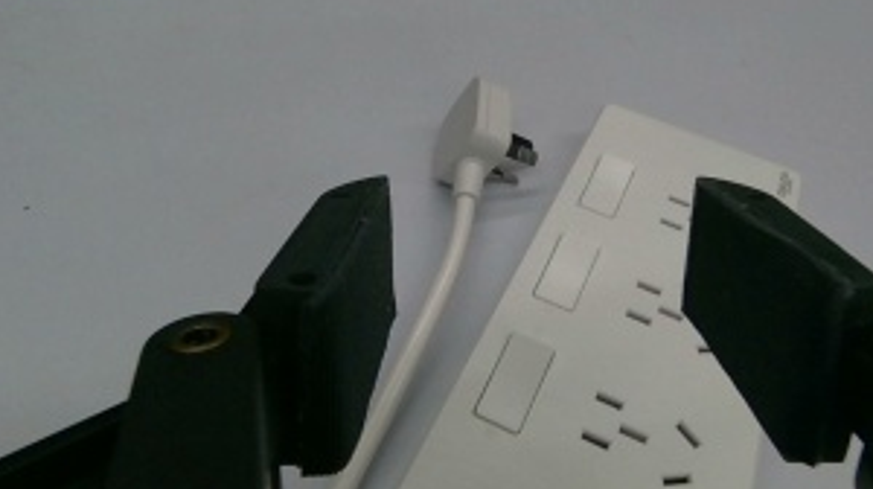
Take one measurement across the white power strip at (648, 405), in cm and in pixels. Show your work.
Physical span ≈ 8.3 cm
Edges: (489, 326), (754, 458)
Span in the image = √((754 − 489)² + (458 − 326)²) = 296 px
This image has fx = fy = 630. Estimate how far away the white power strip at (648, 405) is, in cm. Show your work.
Depth = focal length × physical span / span in the image = 630 × 8.3 / 296 = 17.7 cm
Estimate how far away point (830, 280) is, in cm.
7.6
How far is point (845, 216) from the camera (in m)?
0.275
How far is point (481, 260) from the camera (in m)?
0.238
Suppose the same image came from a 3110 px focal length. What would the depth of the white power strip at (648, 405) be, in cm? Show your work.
Depth = focal length × physical span / span in the image = 3110 × 8.3 / 296 = 87.2 cm
